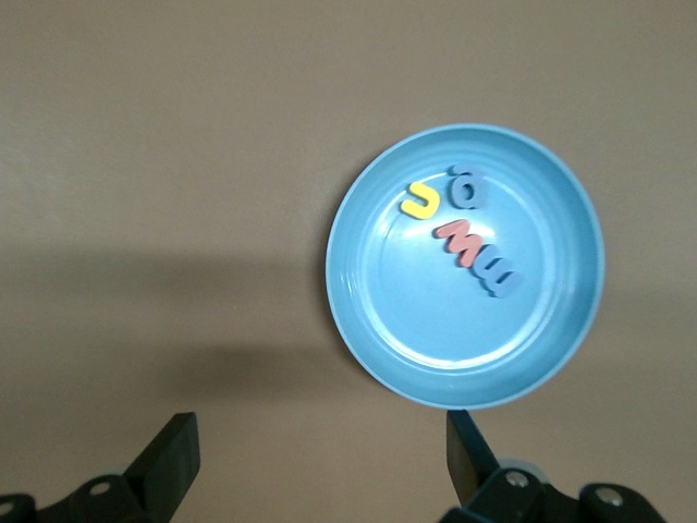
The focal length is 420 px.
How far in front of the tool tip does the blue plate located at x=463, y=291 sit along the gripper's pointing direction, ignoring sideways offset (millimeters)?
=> 149 millimeters
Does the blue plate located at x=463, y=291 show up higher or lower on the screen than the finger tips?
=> higher
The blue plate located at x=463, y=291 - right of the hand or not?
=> yep
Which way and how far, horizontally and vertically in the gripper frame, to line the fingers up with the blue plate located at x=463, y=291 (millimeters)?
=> right: 95 millimeters, up: 22 millimeters
